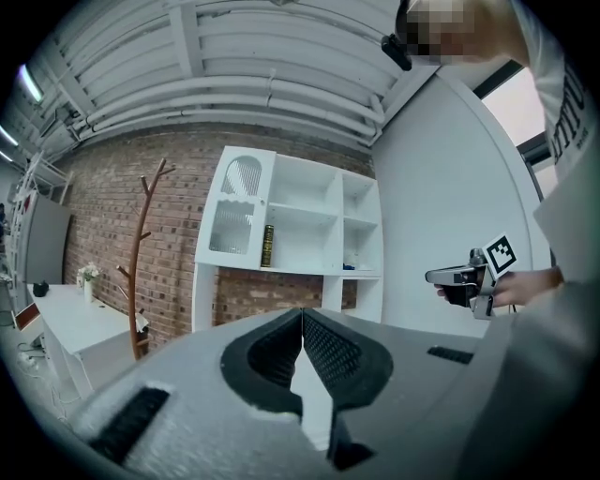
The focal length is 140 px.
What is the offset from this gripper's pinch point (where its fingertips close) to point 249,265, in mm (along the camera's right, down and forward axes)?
(-225, 63, 483)

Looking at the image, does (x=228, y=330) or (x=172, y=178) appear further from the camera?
(x=172, y=178)

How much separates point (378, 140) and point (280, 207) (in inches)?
58.33

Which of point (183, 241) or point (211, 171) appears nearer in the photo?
point (183, 241)

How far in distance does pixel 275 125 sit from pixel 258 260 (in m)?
1.32

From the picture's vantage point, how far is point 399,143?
3.271 feet

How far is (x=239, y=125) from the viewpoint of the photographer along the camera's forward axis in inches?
42.47

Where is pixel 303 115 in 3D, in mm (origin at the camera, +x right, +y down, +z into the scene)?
(33, -1120, 1044)

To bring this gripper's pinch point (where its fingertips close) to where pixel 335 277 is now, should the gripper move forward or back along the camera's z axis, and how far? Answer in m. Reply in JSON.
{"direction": "forward", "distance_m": 0.640}

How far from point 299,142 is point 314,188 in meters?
0.57

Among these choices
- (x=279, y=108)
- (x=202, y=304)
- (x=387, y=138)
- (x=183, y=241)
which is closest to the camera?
(x=202, y=304)

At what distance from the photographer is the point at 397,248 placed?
39.79 inches

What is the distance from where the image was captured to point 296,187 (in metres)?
0.99

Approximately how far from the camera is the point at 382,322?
1026 millimetres

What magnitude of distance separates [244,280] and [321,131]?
155.1 cm

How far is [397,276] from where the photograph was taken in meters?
0.97

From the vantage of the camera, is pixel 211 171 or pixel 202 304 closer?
pixel 202 304

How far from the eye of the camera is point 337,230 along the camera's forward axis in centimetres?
76.0

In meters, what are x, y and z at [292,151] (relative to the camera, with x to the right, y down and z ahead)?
(-0.059, -0.781, 1.141)

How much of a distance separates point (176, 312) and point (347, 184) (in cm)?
147.7

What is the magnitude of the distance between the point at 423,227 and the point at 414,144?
27.69 inches

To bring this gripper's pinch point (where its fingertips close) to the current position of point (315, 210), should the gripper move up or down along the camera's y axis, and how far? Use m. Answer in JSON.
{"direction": "up", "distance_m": 0.204}

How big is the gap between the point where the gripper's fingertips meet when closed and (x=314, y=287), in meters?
0.91

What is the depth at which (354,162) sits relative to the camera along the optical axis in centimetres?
129.3

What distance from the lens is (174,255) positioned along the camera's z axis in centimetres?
78.3

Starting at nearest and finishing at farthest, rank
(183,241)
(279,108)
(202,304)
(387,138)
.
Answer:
(202,304), (183,241), (279,108), (387,138)

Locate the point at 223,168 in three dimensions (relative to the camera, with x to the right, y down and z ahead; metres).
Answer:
(-0.397, -0.371, 0.643)
